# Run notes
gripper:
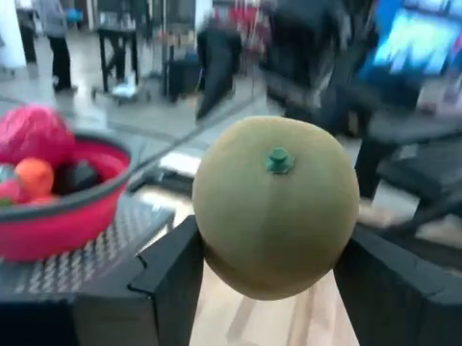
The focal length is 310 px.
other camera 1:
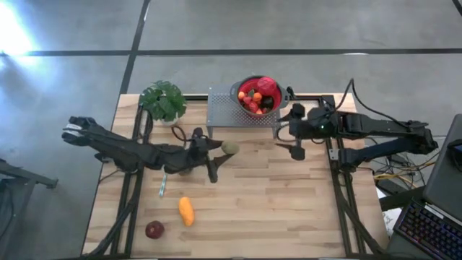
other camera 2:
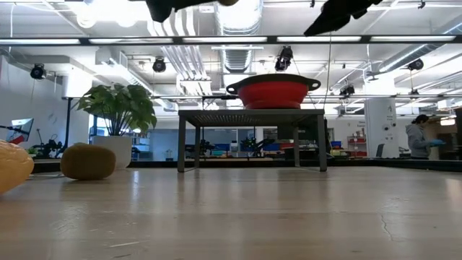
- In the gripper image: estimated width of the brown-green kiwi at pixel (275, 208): 4.7 cm
